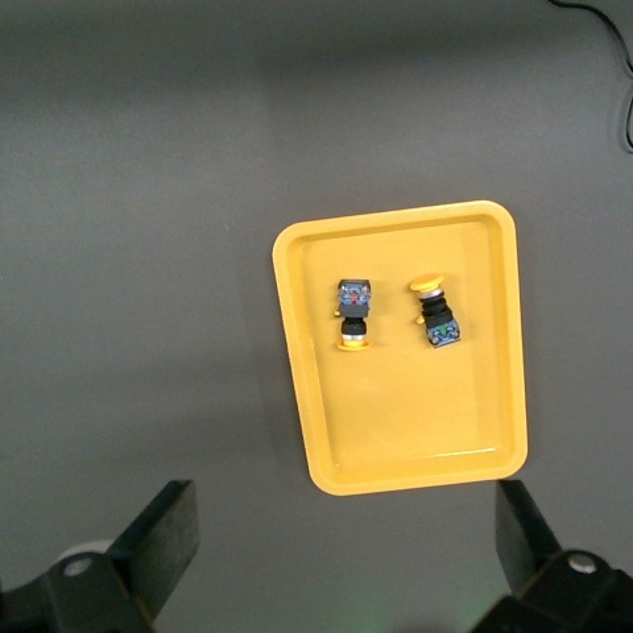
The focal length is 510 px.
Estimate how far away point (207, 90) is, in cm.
55.0
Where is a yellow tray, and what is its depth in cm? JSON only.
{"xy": [400, 414], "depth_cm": 62.9}
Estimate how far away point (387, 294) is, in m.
0.595
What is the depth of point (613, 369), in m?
0.613
